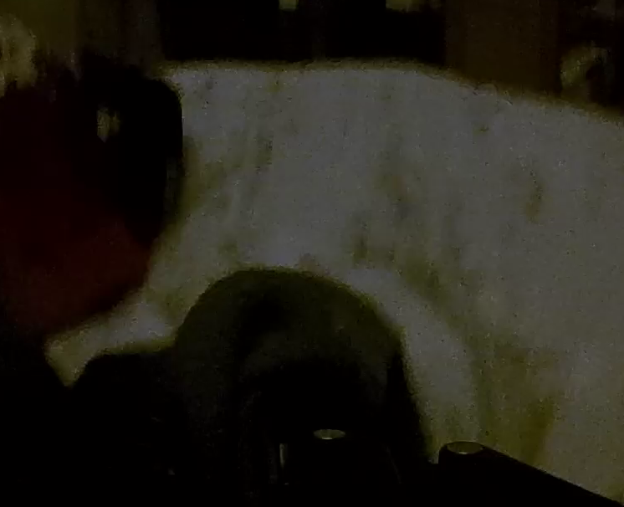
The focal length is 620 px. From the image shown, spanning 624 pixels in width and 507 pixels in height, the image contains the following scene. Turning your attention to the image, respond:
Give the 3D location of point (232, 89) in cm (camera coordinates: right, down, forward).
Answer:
(-11.3, -24.1, 88.5)

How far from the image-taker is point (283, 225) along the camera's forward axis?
625 mm

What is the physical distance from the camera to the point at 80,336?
1.630 ft

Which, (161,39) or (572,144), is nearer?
(572,144)

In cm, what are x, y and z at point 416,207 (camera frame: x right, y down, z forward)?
(10.2, -4.4, 60.3)

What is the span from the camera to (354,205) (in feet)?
2.069

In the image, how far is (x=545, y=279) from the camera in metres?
0.472

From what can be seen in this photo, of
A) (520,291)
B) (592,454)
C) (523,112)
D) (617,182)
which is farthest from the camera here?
(523,112)

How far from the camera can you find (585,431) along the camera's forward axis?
344mm

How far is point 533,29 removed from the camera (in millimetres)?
1382

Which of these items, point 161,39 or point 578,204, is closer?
point 578,204

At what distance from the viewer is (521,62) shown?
1432 mm

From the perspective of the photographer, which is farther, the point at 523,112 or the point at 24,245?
the point at 523,112

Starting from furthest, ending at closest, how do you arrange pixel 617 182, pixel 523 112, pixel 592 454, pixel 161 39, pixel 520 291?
pixel 161 39
pixel 523 112
pixel 617 182
pixel 520 291
pixel 592 454

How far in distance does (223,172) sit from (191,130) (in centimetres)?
10.4

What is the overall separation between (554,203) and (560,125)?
7.49 inches

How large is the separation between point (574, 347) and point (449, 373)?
0.311ft

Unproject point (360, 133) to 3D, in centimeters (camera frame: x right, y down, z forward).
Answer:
(6.1, -14.4, 74.3)

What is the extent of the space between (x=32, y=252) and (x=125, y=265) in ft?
0.289

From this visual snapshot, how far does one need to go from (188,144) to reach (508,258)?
0.441m

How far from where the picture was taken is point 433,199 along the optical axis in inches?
23.89

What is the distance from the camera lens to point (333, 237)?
590mm

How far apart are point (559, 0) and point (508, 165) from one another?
3.129ft
